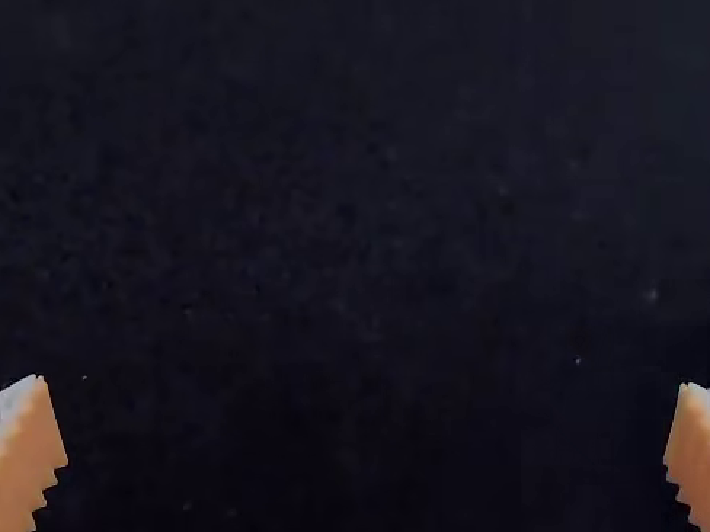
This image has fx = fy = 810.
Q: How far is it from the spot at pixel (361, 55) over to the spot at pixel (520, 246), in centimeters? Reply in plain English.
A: The spot at pixel (520, 246) lies at a distance from the spot at pixel (361, 55) of about 7.8 centimeters.
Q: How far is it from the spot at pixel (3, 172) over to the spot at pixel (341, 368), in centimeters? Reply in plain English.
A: The spot at pixel (341, 368) lies at a distance from the spot at pixel (3, 172) of about 10.8 centimeters.
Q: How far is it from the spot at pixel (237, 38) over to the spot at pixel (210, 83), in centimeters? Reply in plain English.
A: The spot at pixel (210, 83) lies at a distance from the spot at pixel (237, 38) of about 2.0 centimeters.
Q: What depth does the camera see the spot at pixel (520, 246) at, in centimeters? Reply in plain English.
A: Looking through the camera, the spot at pixel (520, 246) is about 22.7 centimeters away.
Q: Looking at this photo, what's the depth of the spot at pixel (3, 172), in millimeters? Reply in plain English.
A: The spot at pixel (3, 172) lies at roughly 204 millimeters from the camera.
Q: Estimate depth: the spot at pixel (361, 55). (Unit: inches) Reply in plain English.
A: The depth of the spot at pixel (361, 55) is 9.7 inches.
